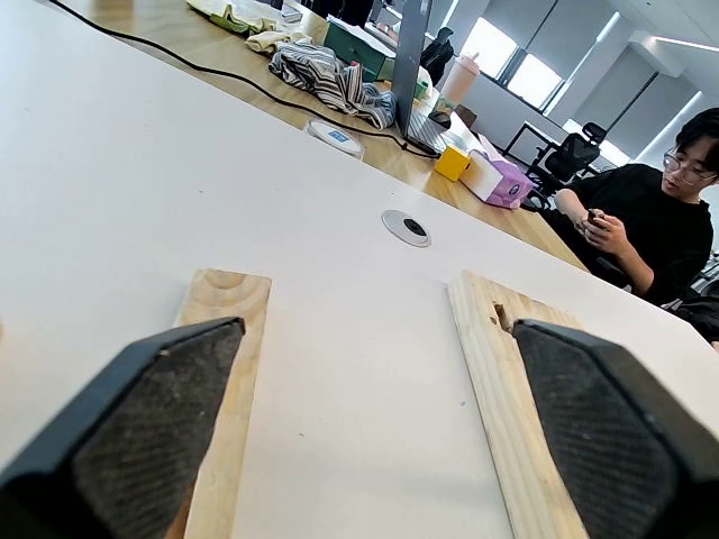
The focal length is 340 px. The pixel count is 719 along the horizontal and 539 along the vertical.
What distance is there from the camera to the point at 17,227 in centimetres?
16.4

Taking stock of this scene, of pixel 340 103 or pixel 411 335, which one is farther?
pixel 340 103

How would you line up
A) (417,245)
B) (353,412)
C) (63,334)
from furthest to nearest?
(417,245) > (353,412) > (63,334)

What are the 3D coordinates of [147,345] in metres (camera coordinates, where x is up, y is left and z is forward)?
(-0.009, 0.043, 0.066)

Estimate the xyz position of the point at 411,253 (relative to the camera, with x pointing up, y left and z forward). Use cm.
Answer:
(4.3, -4.1, 33.9)

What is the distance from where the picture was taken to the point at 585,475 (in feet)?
0.21

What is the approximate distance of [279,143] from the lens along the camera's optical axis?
369mm

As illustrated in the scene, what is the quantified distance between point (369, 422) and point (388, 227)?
0.22m

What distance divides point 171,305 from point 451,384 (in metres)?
0.18

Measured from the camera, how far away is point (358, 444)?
0.559ft

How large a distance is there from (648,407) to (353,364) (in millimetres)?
162

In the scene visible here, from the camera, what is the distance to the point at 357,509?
0.15 m

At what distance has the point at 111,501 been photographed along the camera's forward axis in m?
0.05

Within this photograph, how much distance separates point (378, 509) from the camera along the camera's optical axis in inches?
6.04

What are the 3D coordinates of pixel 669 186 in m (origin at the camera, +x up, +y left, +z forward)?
(0.324, -0.879, 1.002)

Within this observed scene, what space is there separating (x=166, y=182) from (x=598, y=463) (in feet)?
0.92

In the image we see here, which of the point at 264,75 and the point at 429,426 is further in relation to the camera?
the point at 264,75

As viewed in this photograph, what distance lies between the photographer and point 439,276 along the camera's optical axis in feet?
1.09

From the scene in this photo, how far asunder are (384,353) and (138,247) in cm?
15.6

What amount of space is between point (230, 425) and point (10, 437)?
7.0cm

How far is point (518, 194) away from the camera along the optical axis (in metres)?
0.69

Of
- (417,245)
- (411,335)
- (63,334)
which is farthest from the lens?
(417,245)
